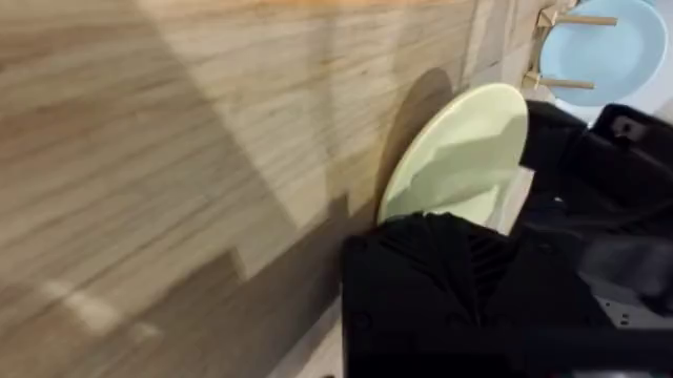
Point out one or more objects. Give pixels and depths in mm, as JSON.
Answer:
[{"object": "pale cream-yellow plate", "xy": [464, 147], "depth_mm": 193}, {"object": "light blue plate", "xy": [620, 53], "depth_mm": 408}, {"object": "dish rack", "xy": [573, 21], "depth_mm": 410}]

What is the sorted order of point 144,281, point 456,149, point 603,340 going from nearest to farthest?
1. point 144,281
2. point 603,340
3. point 456,149

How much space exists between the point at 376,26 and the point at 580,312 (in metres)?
0.12

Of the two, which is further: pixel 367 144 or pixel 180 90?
pixel 367 144

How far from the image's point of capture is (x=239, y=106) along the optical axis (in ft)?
0.31

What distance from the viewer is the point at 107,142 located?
7.0 cm

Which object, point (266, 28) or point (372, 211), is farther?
point (372, 211)

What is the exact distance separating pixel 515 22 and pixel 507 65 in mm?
36

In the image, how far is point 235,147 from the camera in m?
0.10

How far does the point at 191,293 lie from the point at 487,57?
268 mm

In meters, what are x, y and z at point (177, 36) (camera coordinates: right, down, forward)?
(-0.031, -0.031, 0.075)

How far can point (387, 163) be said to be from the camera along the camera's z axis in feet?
0.55

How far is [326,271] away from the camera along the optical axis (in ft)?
0.52

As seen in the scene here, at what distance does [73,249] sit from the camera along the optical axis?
0.228 ft

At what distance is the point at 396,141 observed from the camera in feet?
0.55

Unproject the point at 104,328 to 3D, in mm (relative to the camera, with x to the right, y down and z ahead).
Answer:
(-48, 28, 80)

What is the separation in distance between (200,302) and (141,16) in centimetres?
6.9

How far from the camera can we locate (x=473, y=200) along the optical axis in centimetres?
21.4
